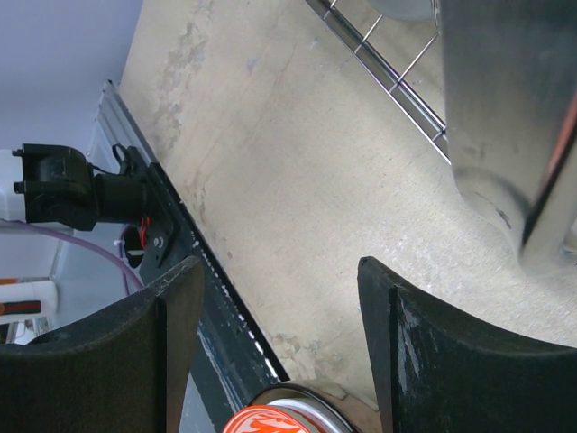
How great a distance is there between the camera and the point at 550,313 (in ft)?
0.62

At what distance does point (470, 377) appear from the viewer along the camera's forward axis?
2.36 inches

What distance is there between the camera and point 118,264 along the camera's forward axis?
584 mm

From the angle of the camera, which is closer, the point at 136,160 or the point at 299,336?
the point at 299,336

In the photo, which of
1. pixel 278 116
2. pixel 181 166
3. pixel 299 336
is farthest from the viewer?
pixel 181 166

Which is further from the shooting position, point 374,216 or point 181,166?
point 181,166

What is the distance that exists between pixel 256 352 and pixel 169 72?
1.231 ft

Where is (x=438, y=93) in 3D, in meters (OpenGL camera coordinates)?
(0.091, 0.075, -0.239)

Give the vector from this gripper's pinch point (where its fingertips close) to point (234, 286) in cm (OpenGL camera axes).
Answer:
(-4.9, -5.0, -23.0)

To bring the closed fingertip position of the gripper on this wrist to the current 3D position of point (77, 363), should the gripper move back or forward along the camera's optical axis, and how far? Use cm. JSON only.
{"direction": "back", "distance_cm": 9.2}

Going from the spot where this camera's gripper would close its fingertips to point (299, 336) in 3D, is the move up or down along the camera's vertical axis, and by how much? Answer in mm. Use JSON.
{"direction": "down", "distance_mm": 78}

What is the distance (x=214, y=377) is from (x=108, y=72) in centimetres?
55.5

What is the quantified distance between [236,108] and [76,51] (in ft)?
1.33

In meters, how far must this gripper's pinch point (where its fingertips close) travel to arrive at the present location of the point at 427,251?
0.12

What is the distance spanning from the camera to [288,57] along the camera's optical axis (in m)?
0.34

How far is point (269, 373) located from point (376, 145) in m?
0.21

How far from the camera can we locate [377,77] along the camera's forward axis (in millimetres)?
271

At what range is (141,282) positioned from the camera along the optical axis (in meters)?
0.53

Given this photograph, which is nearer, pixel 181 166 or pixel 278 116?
pixel 278 116

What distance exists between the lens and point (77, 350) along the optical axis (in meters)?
0.06

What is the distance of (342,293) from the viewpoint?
283mm

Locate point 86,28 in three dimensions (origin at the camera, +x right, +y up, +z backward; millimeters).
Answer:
(-321, 298, -617)

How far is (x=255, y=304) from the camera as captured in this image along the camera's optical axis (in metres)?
0.35

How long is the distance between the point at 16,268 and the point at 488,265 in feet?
3.36

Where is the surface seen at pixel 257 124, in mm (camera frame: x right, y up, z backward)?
(-29, 85, -368)

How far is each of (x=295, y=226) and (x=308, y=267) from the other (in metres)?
0.04

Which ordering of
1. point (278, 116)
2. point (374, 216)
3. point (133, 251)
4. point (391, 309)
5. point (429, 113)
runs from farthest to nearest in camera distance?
point (133, 251)
point (278, 116)
point (374, 216)
point (429, 113)
point (391, 309)
